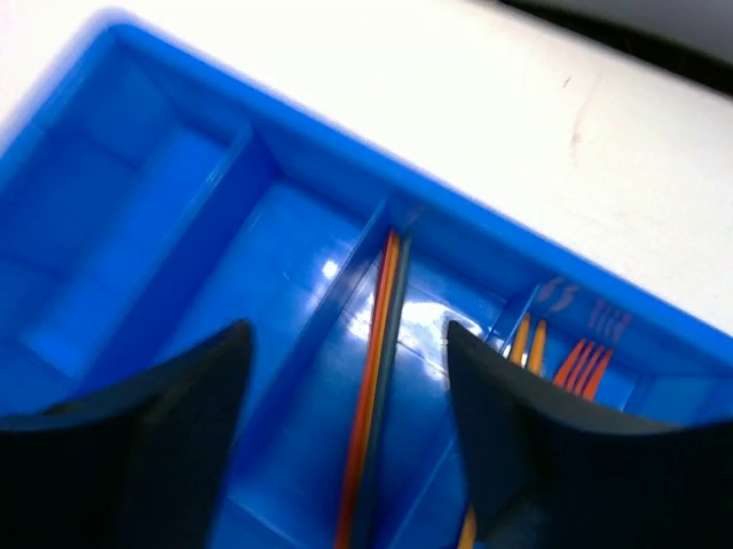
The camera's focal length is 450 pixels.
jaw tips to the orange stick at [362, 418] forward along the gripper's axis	1.5cm
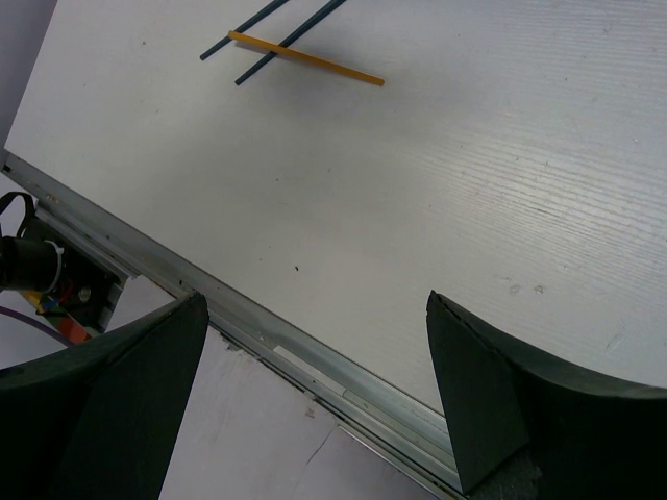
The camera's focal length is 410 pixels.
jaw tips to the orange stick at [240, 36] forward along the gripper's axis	35.7cm
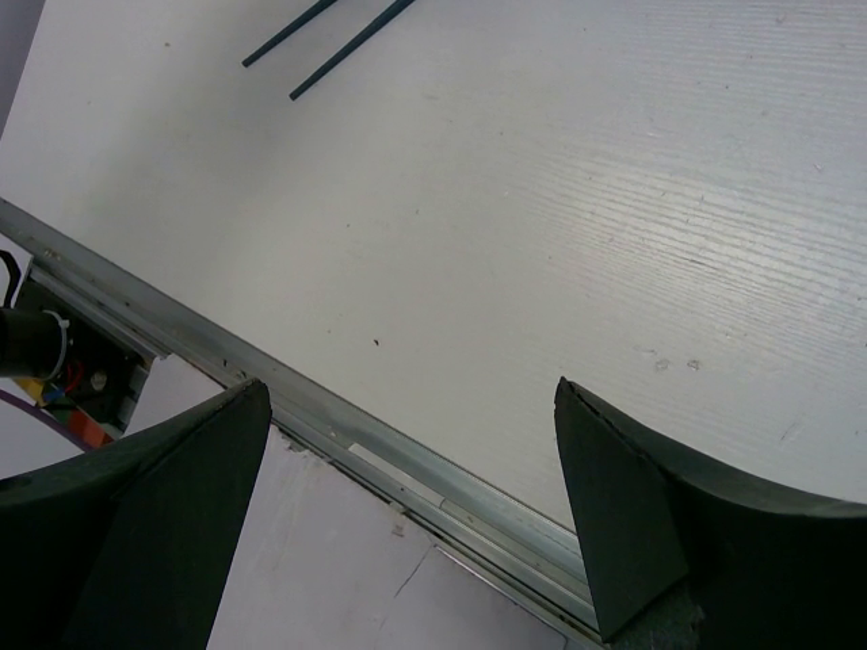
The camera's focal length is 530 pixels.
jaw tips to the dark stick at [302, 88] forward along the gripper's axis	31.7cm
